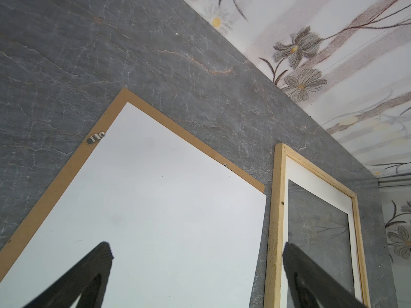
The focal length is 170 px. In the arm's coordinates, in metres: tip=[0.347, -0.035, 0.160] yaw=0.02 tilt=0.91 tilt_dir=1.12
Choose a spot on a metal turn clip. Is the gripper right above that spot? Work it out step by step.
Metal turn clip: at (95, 138)
Spot straight below the gripper: (137, 230)
Offset right in the picture ~ -0.062 m
Offset up in the picture ~ 0.102 m
Picture right, in the arm's axes = (cos(yaw), sin(yaw)) = (cos(0.02), sin(0.02)) = (1.000, 0.020)
Picture up, in the arm's axes = (-sin(yaw), cos(yaw)) = (-0.020, 1.000)
Move = offset right * picture right + offset up * picture up = -0.062 * (1.000, 0.020) + 0.102 * (-0.020, 1.000) = (-0.064, 0.101) m
New position = tip + move = (0.347, -0.035) + (-0.064, 0.101) = (0.283, 0.066) m
Length of the move = sqrt((-0.064)**2 + 0.101**2) = 0.120 m
Lined up (within 0.02 m)? 0.120 >= 0.02, so no
